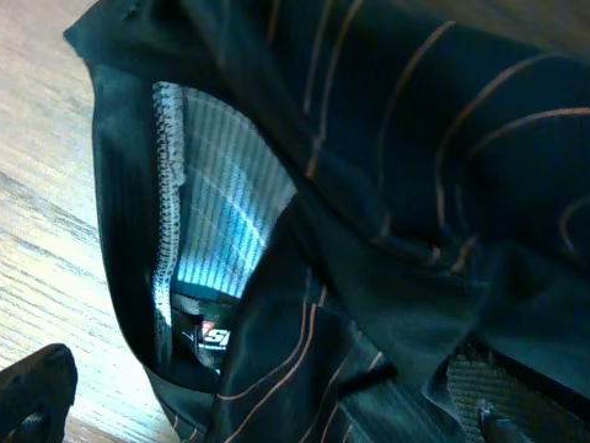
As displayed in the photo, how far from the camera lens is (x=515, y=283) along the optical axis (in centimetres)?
10.3

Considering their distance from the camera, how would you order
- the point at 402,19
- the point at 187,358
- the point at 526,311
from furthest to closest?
the point at 187,358
the point at 526,311
the point at 402,19

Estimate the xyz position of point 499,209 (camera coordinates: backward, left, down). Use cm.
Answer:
(-10.0, -4.9, -0.3)

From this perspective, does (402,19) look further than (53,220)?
No

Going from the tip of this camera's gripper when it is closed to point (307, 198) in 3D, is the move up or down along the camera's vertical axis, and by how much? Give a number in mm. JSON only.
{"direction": "up", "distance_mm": 40}

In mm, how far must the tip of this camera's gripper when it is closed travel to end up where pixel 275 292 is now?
22

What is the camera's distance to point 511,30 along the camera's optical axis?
0.084 m

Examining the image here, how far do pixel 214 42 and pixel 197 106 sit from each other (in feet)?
0.055

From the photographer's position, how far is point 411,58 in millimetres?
86

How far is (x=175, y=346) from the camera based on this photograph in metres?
0.127

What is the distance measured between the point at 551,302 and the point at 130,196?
111mm

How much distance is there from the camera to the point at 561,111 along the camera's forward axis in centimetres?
8.9

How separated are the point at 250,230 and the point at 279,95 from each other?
0.037 meters

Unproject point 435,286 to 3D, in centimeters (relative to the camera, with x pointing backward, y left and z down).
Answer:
(-10.3, -3.5, 1.6)

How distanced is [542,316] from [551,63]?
0.060 m

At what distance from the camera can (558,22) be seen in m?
0.083

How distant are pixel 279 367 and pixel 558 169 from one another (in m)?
0.086

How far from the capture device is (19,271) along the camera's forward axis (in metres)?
0.124

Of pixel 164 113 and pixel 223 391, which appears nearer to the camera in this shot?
pixel 164 113

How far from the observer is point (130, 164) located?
0.101 metres

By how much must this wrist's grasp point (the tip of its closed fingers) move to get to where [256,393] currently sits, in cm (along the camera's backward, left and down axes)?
(-2.5, 0.3, 1.8)

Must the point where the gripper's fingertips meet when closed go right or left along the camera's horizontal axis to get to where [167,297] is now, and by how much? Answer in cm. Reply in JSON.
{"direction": "left", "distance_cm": 3.0}

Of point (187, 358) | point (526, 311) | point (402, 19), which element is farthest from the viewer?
point (187, 358)

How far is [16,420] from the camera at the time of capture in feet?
0.229

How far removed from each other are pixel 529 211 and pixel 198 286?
89 millimetres

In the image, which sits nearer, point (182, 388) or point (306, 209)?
point (306, 209)

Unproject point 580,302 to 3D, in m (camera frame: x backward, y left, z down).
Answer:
(-0.104, -0.070, 0.020)
